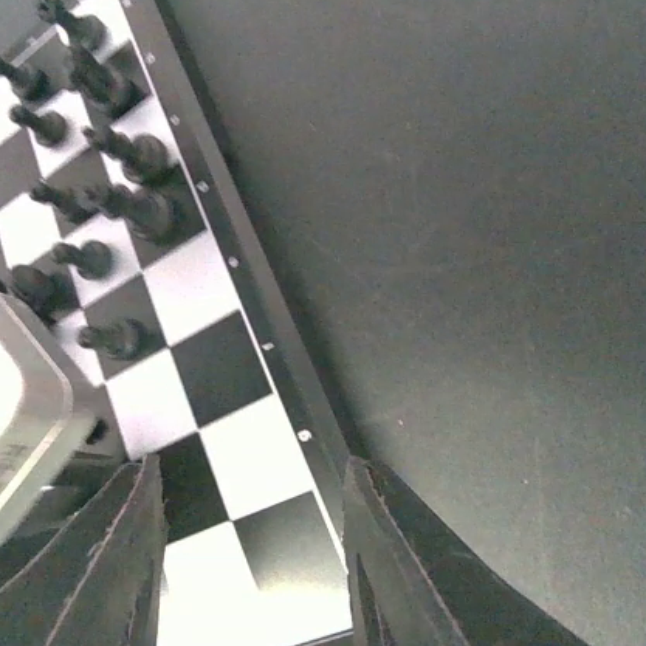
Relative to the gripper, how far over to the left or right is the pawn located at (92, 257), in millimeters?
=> I'd say 60 mm to the left.
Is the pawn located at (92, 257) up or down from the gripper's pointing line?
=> In the tool frame, pointing straight at the pawn located at (92, 257) requires the gripper to move down.
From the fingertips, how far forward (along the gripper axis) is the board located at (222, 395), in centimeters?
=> Approximately 9.8 cm.
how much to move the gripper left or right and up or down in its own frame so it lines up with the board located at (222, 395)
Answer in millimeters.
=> Shift 9 mm to the left and 54 mm down.
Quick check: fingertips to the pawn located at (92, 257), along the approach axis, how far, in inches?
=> Roughly 5.5 in ahead of the tips.
